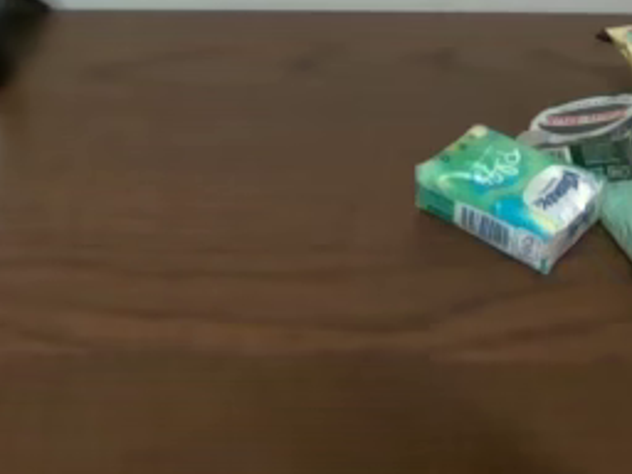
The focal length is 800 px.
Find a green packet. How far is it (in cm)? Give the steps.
Position in the image: (494, 183)
Edges: (435, 157), (583, 231)
Size in pixels = sqrt((583 - 435)^2 + (231 - 157)^2) = 165 px
Real size: about 7.6 cm
Distance = focal length * real size / size in pixels = 800 * 7.6 / 165 = 36.8 cm
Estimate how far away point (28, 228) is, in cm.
39.0
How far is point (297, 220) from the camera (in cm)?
39.5
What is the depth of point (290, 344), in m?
0.326
